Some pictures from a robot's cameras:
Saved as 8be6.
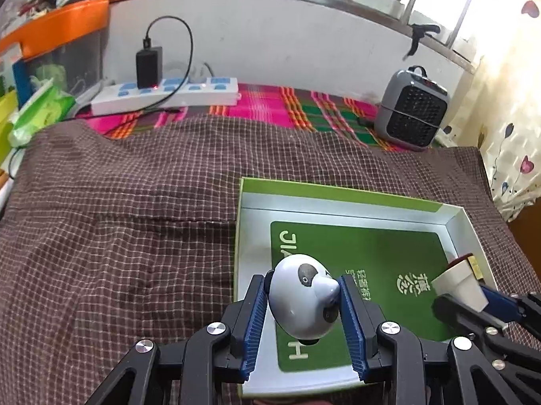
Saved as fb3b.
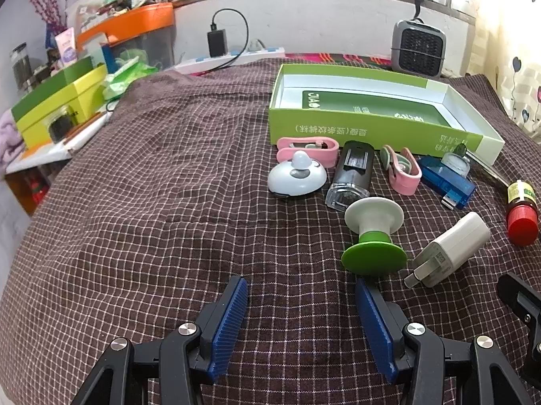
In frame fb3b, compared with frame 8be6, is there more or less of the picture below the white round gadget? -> More
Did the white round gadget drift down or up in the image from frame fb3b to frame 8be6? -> Down
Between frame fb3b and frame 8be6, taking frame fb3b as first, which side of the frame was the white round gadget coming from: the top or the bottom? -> The top
